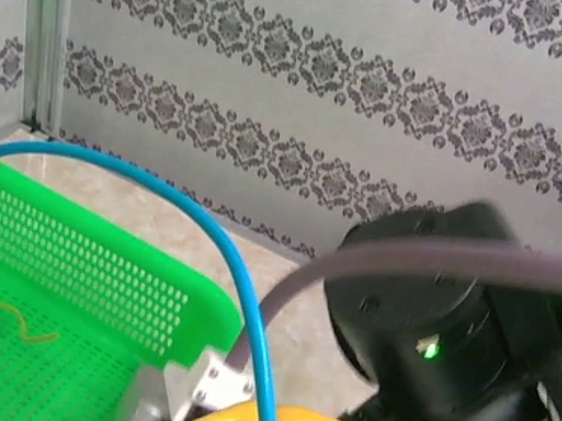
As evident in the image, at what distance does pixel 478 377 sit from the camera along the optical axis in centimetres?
20.6

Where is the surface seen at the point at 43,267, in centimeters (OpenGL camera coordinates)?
(-21.7, -5.2, -53.7)

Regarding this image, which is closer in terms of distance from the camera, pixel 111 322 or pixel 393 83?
pixel 111 322

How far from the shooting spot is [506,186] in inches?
25.73

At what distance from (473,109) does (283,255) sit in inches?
10.75

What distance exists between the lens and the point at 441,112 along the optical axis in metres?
0.64

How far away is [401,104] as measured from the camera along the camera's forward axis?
65.3 cm

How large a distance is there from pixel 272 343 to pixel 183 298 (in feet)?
0.45

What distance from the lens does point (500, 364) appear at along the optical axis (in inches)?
8.31

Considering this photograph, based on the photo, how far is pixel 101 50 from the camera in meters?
0.76

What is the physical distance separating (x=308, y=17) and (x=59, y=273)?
369 mm

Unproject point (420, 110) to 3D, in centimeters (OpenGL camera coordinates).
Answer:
(15.1, 10.8, -64.8)

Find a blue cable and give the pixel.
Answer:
(108,162)

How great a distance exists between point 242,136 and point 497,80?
303 millimetres

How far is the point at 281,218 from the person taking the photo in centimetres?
77.9

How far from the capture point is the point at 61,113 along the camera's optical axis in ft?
2.72

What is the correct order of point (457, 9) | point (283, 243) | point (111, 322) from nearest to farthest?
point (111, 322) < point (457, 9) < point (283, 243)

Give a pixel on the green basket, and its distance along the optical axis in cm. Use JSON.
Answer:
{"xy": [79, 288], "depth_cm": 53.0}

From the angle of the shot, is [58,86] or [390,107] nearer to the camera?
[390,107]
